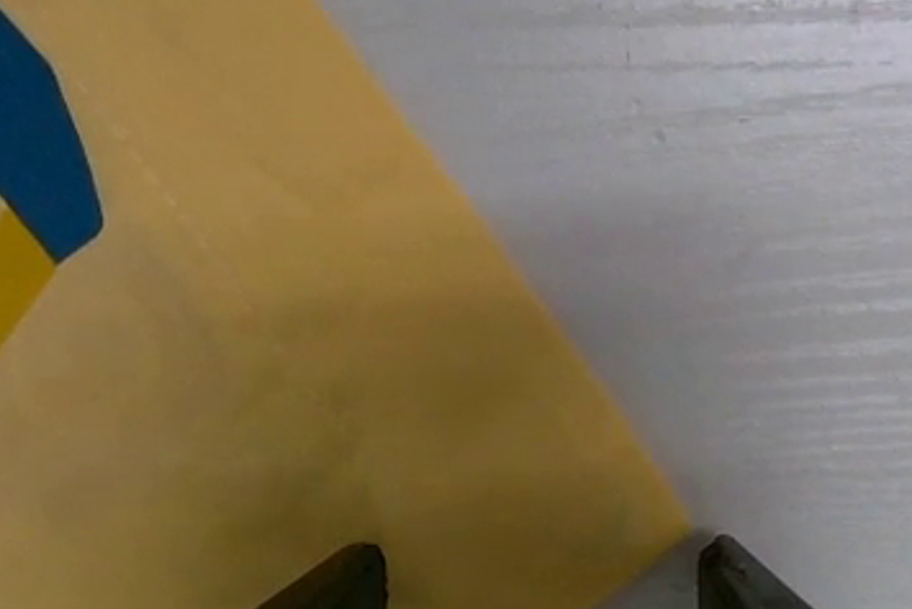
is it lined up with the yellow car-printed placemat located at <134, 325> within 30 mm or not
Reply YES or NO.
NO
how far till the fingertips are even with the yellow car-printed placemat located at <134, 325>
Give it in mm. Roughly is fine. Use a full sentence.
Along the tool axis, the yellow car-printed placemat located at <134, 325> sits beyond the tool tip by 23 mm.
